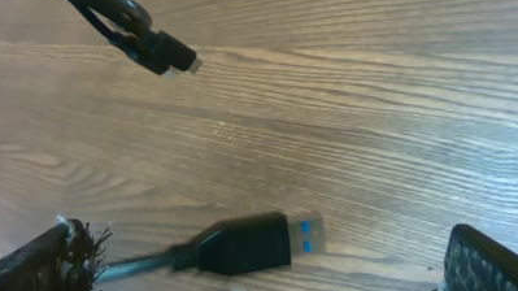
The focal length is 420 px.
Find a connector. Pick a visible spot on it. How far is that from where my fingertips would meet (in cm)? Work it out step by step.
Where the fingertips would meet: pixel (274, 243), depth ≈ 9.5 cm
Connector: pixel (251, 244), depth ≈ 35.4 cm
Forward = object depth - fingertip depth = 35.4 - 9.5 = 25.9 cm
Right of the fingertips ≈ -2.0 cm
Down from the fingertips ≈ 9.6 cm
Total distance = √(forward² + right² + down²) = √(25.9² + (-2.0)² + 9.6²) = 27.7 cm
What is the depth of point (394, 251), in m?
0.308
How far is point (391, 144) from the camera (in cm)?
33.6
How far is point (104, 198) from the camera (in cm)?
47.7
